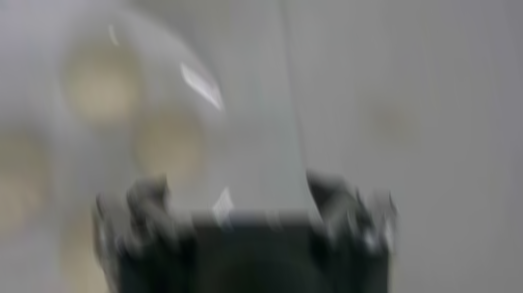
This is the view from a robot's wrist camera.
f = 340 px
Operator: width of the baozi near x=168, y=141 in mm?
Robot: Close to 80 millimeters.
